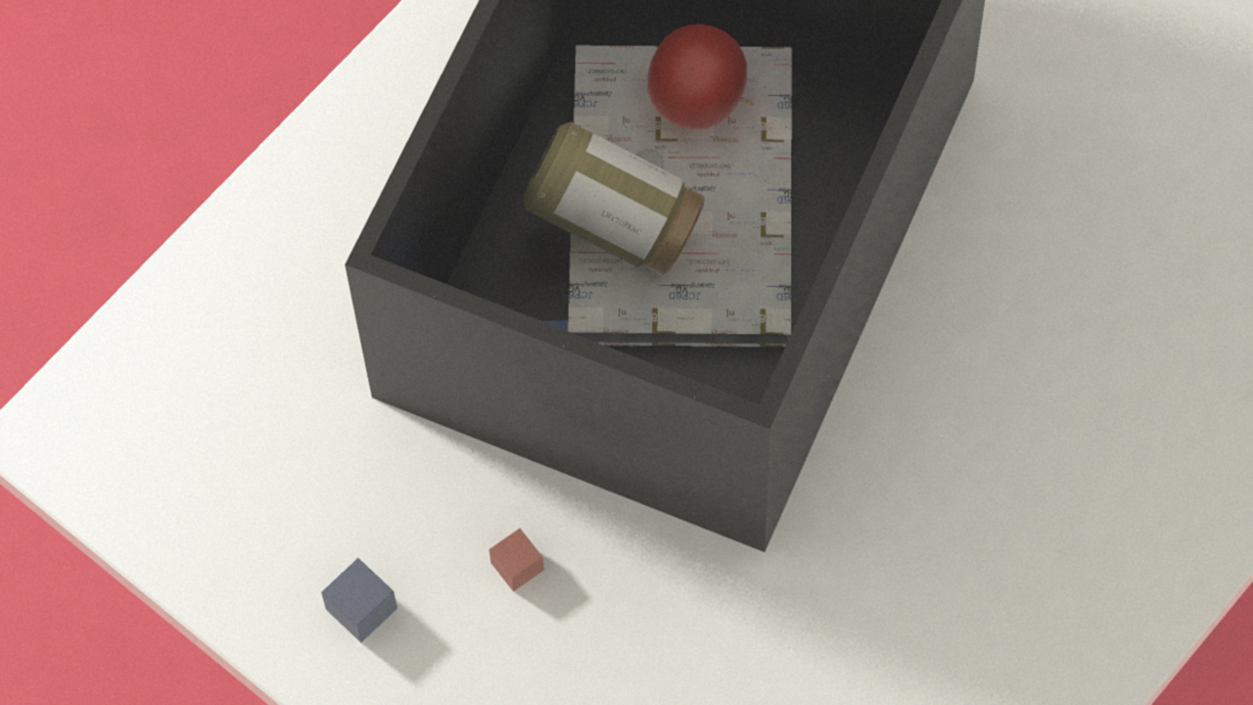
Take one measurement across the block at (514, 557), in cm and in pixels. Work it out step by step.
True size ≈ 3.3 cm
Edge pixels: (502, 540), (531, 579)
Size in the image = √((531 − 502)² + (579 − 540)²) = 49 px
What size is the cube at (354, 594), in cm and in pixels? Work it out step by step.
True size ≈ 4.4 cm
Edge pixels: (337, 577), (382, 622)
Size in the image = √((382 − 337)² + (622 − 577)²) = 64 px
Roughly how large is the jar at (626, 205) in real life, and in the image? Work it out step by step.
True size ≈ 11.6 cm
Edge pixels: (539, 161), (688, 237)
Size in the image = √((688 − 539)² + (237 − 161)²) = 167 px
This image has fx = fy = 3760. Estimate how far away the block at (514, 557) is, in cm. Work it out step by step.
Distance = focal length × true size / size in the image = 3760 × 3.3 / 49 = 253.2 cm
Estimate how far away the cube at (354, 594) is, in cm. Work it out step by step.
Distance = focal length × true size / size in the image = 3760 × 4.4 / 64 = 258.5 cm
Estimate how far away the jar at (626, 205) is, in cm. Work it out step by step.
Distance = focal length × true size / size in the image = 3760 × 11.6 / 167 = 261.2 cm
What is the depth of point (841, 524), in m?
2.605
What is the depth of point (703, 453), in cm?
248.2
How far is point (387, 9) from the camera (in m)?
3.557
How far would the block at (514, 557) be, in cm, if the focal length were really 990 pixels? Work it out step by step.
Distance = focal length × true size / size in the image = 990 × 3.3 / 49 = 66.7 cm
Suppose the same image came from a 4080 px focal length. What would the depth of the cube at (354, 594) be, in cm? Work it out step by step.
Distance = focal length × true size / size in the image = 4080 × 4.4 / 64 = 280.5 cm
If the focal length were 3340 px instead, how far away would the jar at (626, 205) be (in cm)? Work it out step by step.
Distance = focal length × true size / size in the image = 3340 × 11.6 / 167 = 232.0 cm
